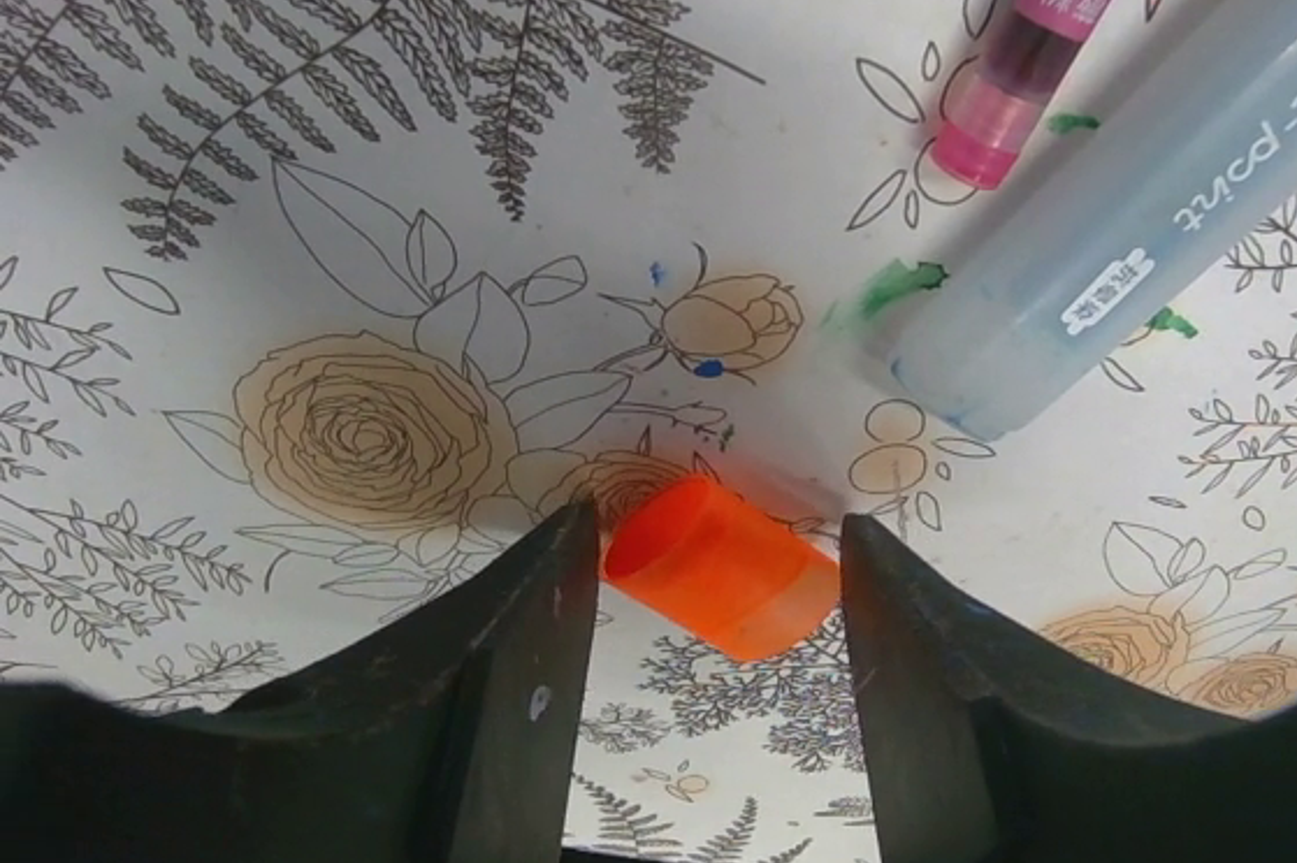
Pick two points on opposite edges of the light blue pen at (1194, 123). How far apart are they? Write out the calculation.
Real size ≈ 2.1 cm
Opposite edges: (1148, 79), (1279, 204)
Size in the image = √((1279 − 1148)² + (204 − 79)²) = 181 px
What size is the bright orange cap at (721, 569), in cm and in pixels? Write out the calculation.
Real size ≈ 3.4 cm
Opposite edges: (634, 514), (812, 628)
Size in the image = √((812 − 634)² + (628 − 514)²) = 211 px
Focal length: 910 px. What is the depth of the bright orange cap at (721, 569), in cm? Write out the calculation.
Depth = focal length × real size / size in the image = 910 × 3.4 / 211 = 14.7 cm
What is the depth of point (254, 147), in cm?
10.6
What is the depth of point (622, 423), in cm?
13.7
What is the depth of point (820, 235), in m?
0.119
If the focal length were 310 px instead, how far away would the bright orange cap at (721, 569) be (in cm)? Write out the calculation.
Depth = focal length × real size / size in the image = 310 × 3.4 / 211 = 5.0 cm
